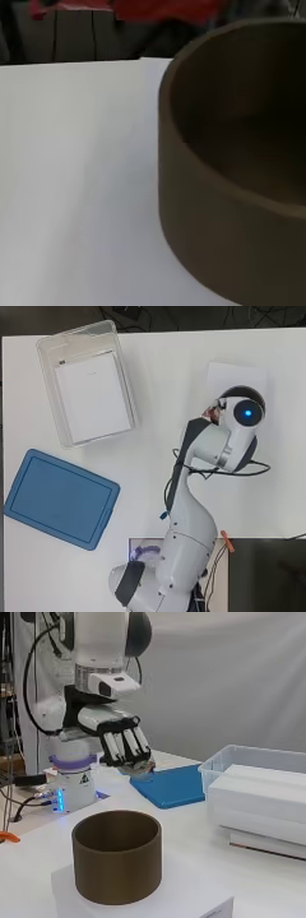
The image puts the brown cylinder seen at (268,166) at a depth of 368mm.
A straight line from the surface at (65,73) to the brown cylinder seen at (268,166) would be 335mm long.
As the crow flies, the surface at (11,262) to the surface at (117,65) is 320mm.
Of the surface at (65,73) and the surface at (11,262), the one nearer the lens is the surface at (11,262).
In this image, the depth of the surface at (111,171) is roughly 439mm.
